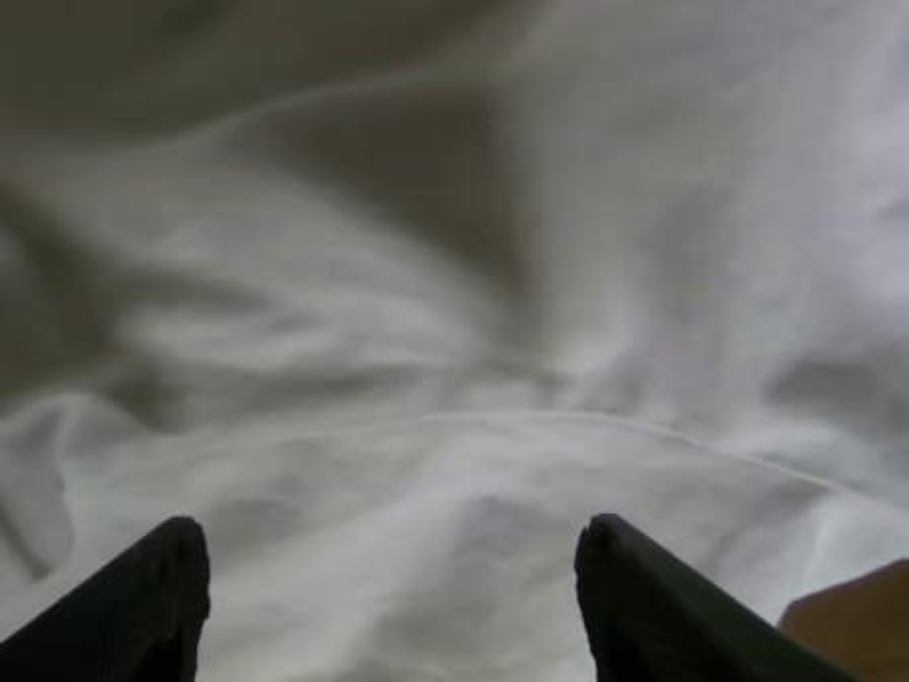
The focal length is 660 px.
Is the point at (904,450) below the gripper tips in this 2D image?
No.
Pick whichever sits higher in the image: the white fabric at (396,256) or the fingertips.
In the image, the white fabric at (396,256) appears higher than the fingertips.
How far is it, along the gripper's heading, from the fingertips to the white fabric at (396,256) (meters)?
Still 0.019 meters.
